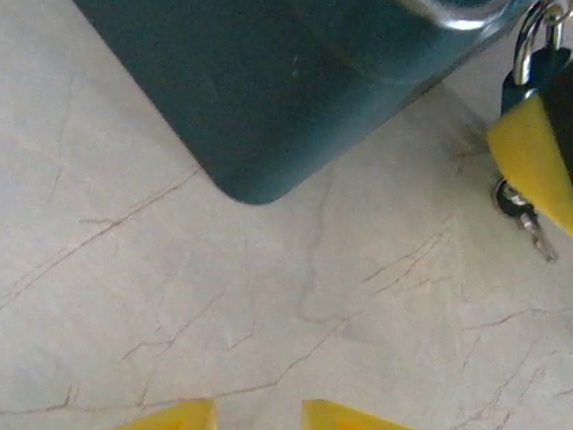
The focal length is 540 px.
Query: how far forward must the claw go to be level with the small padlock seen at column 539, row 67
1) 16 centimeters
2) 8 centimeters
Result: 2) 8 centimeters
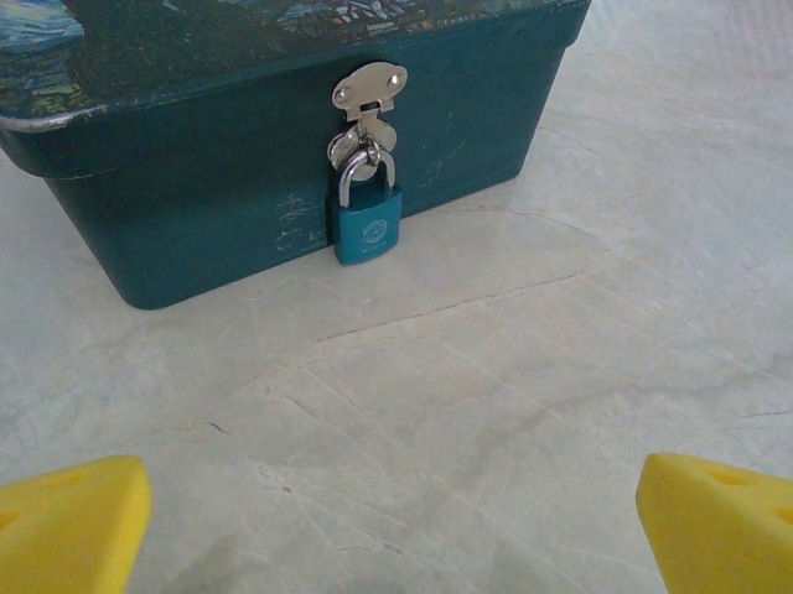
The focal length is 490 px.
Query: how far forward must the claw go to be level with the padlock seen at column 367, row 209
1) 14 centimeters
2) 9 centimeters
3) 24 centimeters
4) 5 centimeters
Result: 2) 9 centimeters
